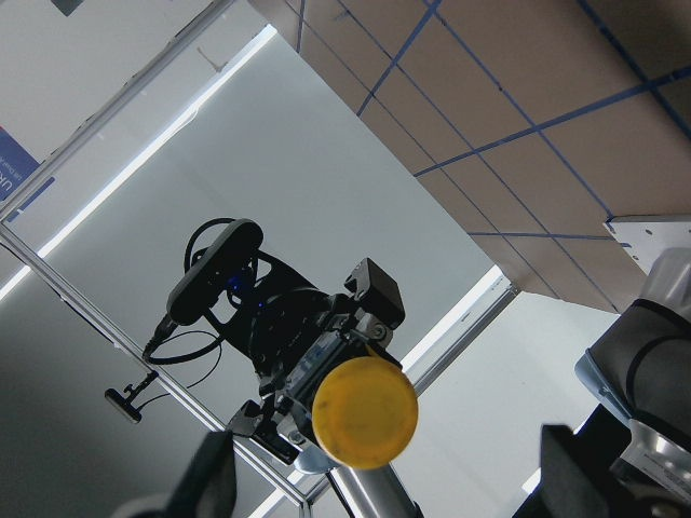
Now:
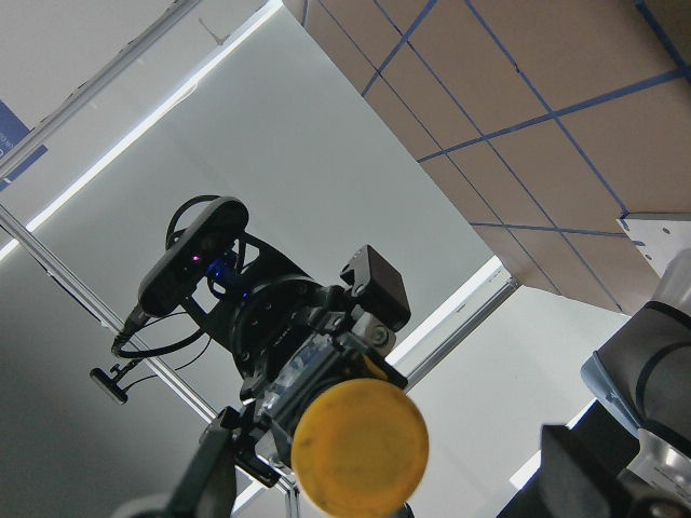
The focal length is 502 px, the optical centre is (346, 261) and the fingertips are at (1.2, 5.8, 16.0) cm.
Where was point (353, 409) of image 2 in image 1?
[359, 379]
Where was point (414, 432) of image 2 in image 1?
[406, 397]
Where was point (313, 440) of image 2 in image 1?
[329, 403]
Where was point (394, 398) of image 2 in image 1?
[390, 371]
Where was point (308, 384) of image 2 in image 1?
[320, 369]
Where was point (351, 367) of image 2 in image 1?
[356, 353]
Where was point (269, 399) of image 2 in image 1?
[288, 385]
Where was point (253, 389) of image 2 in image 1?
[272, 382]
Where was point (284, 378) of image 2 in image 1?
[300, 368]
